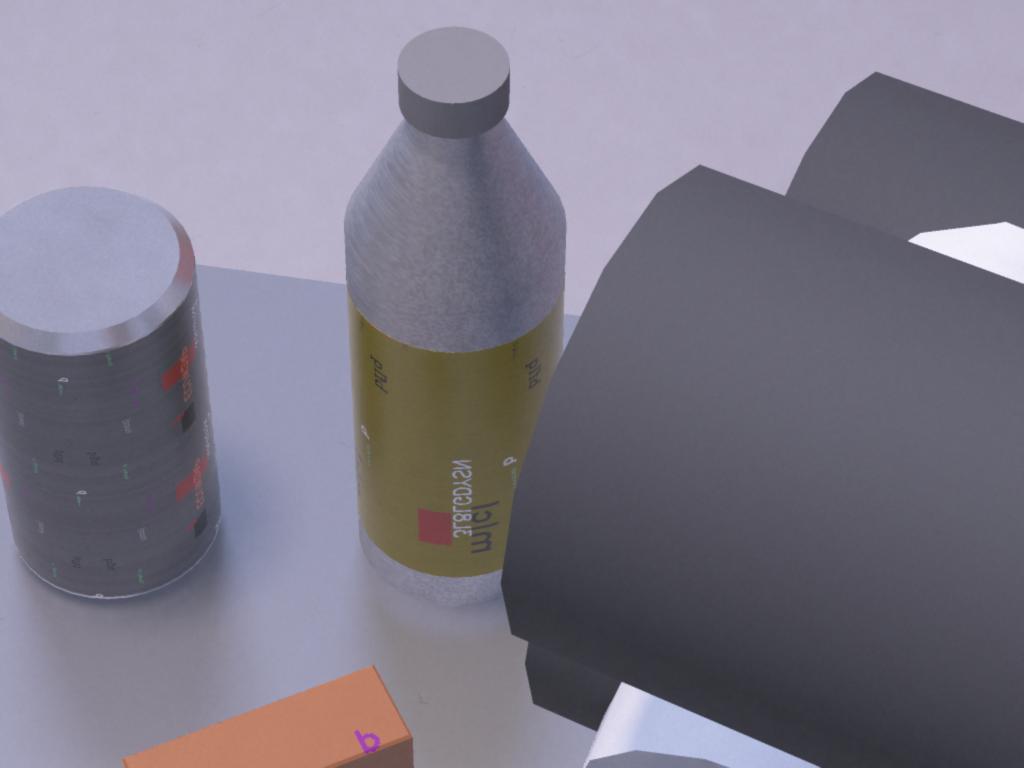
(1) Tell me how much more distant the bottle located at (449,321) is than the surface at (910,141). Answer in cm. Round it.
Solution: 12 centimetres
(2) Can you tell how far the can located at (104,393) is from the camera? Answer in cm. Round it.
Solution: 83 centimetres
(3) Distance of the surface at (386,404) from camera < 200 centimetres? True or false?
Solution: True
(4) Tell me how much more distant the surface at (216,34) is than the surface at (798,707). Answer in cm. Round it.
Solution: 179 centimetres
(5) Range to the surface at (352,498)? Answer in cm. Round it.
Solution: 93 centimetres
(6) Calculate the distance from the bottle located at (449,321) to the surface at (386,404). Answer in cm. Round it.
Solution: 5 centimetres
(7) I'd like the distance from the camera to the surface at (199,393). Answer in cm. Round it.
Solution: 86 centimetres
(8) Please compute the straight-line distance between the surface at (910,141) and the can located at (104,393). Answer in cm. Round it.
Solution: 26 centimetres
